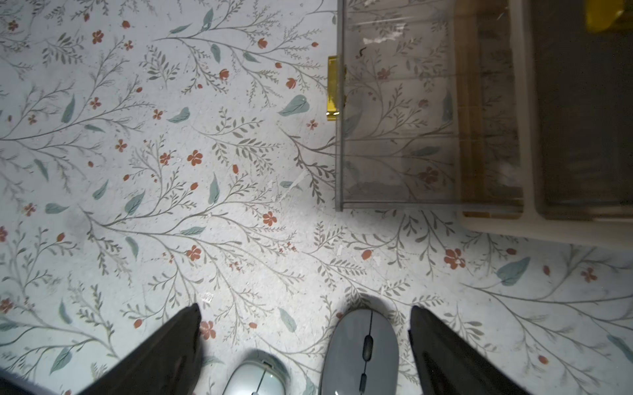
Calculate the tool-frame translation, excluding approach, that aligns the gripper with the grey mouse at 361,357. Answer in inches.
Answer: 2 to the right and 4 down
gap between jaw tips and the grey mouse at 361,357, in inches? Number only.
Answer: 5
